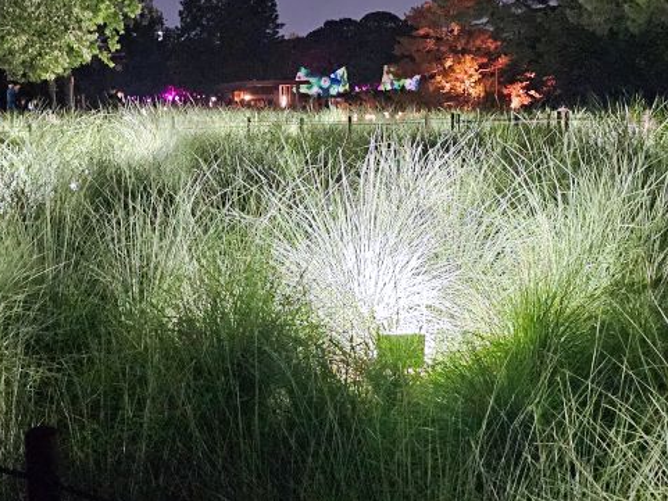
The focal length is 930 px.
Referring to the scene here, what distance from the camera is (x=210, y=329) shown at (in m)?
3.59

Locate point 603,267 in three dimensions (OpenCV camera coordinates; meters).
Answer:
(1.22, 0.07, 4.48)

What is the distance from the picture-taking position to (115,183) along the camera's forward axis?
6762 mm

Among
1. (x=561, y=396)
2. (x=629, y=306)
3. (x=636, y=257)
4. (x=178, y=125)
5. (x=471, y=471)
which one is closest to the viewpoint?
(x=471, y=471)

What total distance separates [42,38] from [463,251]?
16.2 metres

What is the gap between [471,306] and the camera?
4202 mm

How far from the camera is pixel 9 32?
17750 millimetres

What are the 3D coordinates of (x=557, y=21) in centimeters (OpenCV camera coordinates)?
(674, -703, 2889)

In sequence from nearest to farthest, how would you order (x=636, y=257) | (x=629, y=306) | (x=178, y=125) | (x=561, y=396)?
(x=561, y=396) → (x=629, y=306) → (x=636, y=257) → (x=178, y=125)

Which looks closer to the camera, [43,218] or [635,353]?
[635,353]

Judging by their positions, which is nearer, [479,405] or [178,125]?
[479,405]

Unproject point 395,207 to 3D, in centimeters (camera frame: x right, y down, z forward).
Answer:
(31, -23, 492)

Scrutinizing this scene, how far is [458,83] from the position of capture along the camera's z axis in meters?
37.7

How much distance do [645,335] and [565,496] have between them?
1226 millimetres

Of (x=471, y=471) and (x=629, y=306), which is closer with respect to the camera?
(x=471, y=471)

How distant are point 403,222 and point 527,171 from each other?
2620mm

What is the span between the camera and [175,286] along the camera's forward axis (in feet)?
13.2

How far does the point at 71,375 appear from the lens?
3.61 meters

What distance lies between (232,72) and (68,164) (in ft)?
223

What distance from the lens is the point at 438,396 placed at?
351cm

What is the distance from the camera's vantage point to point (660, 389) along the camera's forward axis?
3.67 m

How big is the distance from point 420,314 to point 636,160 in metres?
3.37

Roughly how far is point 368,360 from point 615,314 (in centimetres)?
112
